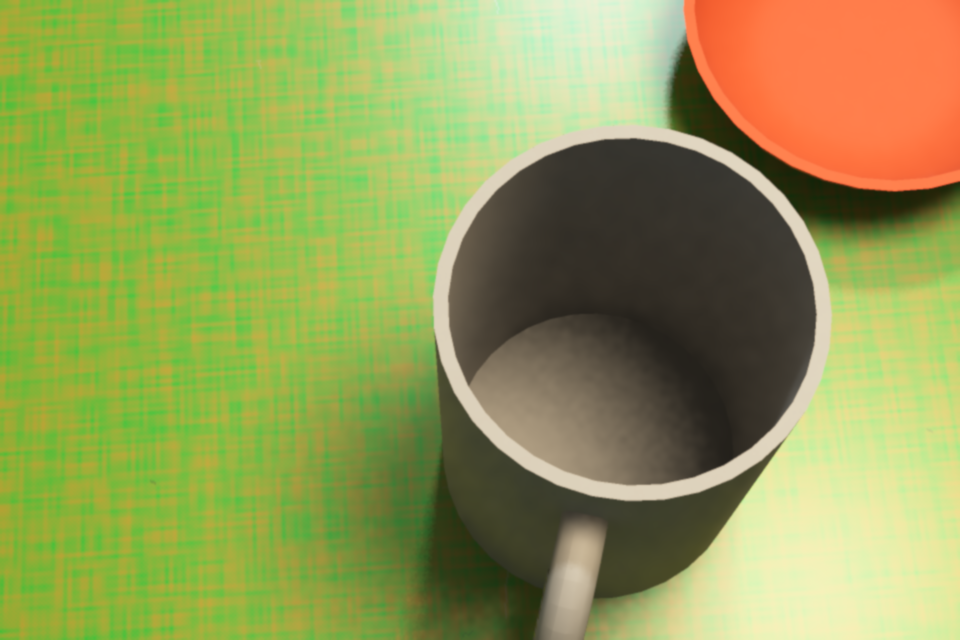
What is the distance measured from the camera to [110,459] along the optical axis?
0.433 m

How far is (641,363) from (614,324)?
1.3cm

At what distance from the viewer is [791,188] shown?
0.459 meters

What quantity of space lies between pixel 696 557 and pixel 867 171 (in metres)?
0.118

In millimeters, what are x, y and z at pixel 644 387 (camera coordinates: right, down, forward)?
(44, 18, 436)

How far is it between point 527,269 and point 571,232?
0.018 metres

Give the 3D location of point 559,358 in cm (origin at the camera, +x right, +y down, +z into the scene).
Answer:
(2.1, 1.0, 43.8)

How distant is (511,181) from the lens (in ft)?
1.106

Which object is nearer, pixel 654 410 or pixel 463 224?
pixel 463 224

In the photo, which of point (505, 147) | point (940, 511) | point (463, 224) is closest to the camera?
point (463, 224)

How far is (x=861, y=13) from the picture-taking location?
1.552ft

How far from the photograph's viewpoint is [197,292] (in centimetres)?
44.8

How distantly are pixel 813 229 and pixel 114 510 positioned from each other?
0.677 feet

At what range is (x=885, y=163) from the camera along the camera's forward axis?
17.78 inches

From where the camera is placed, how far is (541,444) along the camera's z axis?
1.412 ft

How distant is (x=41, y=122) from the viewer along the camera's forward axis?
46.5 cm

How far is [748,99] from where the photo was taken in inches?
17.99

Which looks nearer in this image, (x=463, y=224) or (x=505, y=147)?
(x=463, y=224)

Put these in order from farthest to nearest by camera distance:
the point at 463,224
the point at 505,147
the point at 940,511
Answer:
the point at 505,147 > the point at 940,511 > the point at 463,224

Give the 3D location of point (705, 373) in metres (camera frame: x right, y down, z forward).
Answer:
(0.061, 0.014, 0.437)

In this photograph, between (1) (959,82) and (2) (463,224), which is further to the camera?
(1) (959,82)

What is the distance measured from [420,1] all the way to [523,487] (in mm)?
198

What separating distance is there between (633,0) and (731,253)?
0.136m
